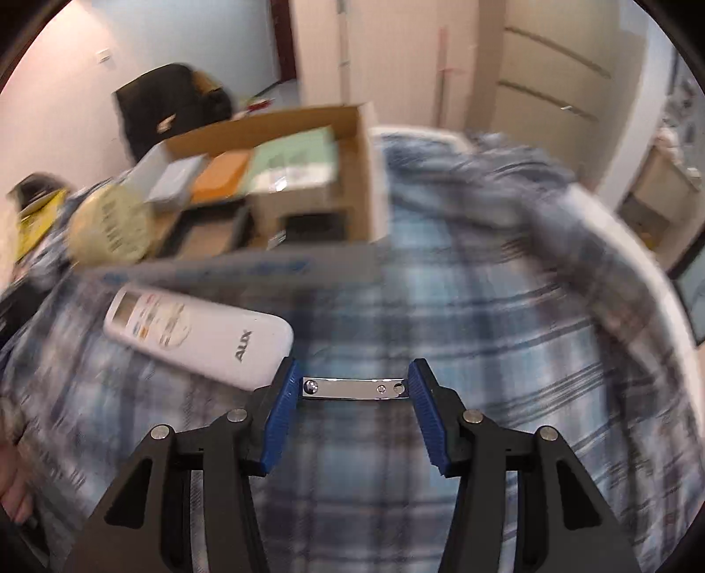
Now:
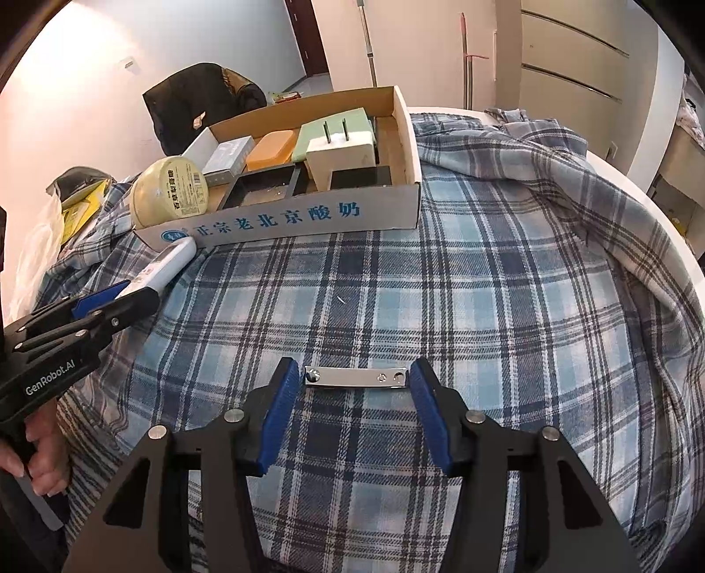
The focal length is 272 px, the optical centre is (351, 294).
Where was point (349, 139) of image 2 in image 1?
[302, 175]
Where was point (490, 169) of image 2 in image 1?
[464, 210]
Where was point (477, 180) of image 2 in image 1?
[449, 222]
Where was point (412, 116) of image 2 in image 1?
[384, 139]
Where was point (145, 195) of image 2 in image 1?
[81, 232]
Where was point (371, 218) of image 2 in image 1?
[322, 276]
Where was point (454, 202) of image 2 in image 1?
[421, 250]
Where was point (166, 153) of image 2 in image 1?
[128, 158]
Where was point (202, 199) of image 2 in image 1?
[143, 235]
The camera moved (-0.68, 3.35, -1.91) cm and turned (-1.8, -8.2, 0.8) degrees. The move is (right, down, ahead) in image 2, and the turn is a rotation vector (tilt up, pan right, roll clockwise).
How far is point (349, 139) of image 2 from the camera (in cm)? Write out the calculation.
Same point in image 1: (302, 175)
Lens distortion: too large to triangulate
Estimated depth ≈ 15.9 cm
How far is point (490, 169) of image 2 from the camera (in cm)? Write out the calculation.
Same point in image 1: (464, 210)
Lens distortion: too large to triangulate
Estimated depth ≈ 17.9 cm
